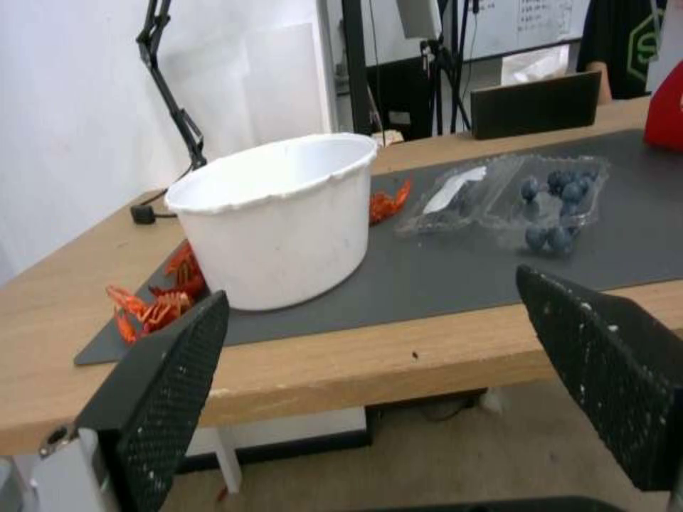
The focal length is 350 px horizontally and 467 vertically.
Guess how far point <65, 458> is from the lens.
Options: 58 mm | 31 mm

58 mm

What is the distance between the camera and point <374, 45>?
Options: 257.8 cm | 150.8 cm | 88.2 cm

257.8 cm

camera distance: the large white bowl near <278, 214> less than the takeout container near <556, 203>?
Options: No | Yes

Yes

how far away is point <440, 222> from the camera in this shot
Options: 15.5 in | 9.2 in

15.5 in

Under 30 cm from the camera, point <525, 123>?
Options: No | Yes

No

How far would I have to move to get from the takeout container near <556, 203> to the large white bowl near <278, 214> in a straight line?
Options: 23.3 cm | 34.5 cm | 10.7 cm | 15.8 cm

34.5 cm

